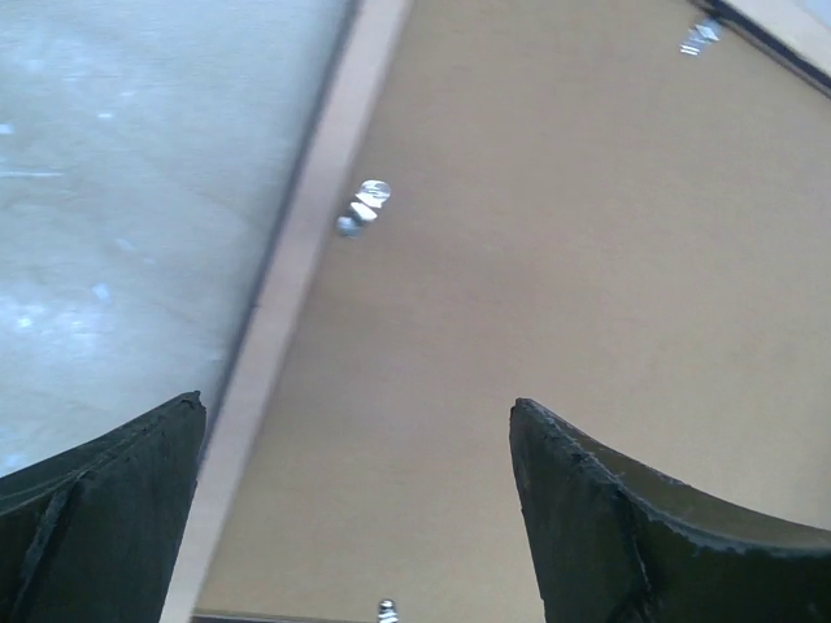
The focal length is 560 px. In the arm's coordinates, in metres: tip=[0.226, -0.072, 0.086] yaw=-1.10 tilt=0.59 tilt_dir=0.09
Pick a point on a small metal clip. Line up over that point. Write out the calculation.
Small metal clip: at (705, 31)
Spot straight below the gripper: (317, 321)
Error right in the picture ≈ 0.164 m
Error up in the picture ≈ 0.114 m
Picture right, in the arm's axes = (cos(yaw), sin(yaw)) = (cos(-1.10), sin(-1.10)) = (0.454, -0.891)
Picture up, in the arm's axes = (-sin(yaw), cos(yaw)) = (0.891, 0.454)
Move = error right · picture right + error up · picture up = 0.164 · (0.454, -0.891) + 0.114 · (0.891, 0.454) = (0.176, -0.094) m
Goal = tip + move = (0.226, -0.072) + (0.176, -0.094) = (0.402, -0.166) m
Length of the move = √(0.176² + (-0.094)²) = 0.200 m
Already lined up (within 0.02 m)? 0.200 ≥ 0.02, so no
